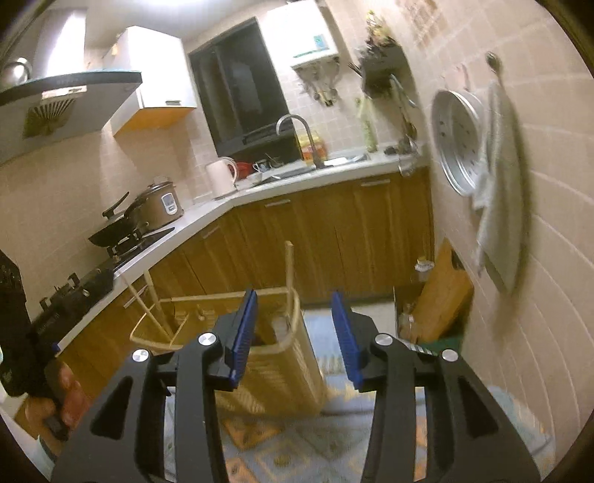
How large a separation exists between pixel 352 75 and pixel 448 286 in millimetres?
1410

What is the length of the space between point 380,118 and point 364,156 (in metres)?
0.278

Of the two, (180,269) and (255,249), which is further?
(255,249)

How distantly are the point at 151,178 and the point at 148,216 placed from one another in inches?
14.99

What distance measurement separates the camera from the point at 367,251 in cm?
118.1

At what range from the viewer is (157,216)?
1.129 meters

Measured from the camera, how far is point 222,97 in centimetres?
156.8

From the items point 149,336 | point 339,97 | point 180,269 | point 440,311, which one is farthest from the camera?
point 339,97

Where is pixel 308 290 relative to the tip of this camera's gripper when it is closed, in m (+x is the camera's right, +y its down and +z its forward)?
(0.072, 0.263, 1.271)

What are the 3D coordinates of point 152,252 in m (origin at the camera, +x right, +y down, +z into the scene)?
(-0.529, 0.036, 0.714)

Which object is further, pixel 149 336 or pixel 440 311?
pixel 440 311

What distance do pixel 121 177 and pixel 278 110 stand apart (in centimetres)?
120.5

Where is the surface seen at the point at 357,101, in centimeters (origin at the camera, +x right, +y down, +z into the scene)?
(41.6, -96.1, 131.2)

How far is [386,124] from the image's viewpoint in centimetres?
119.9

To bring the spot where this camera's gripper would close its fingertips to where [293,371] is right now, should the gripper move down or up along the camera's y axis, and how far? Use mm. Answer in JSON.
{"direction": "down", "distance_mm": 69}

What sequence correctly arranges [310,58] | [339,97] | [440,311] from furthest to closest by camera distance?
1. [339,97]
2. [310,58]
3. [440,311]

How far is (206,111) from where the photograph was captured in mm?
1651

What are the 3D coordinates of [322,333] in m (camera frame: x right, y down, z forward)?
(0.040, 0.141, 0.333)

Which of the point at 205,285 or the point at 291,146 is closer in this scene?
the point at 205,285

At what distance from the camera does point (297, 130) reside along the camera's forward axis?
1.494 m

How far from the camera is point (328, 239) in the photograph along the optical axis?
1.205 meters

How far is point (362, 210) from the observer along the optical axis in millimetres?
1085

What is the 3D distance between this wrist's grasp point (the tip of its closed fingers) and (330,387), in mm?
188

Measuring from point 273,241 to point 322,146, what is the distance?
0.750 m

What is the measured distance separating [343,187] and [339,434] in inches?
39.77

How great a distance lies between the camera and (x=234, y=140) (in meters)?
1.715

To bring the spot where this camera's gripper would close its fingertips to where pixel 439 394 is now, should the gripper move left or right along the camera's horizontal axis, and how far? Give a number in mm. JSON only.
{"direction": "right", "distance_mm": 48}
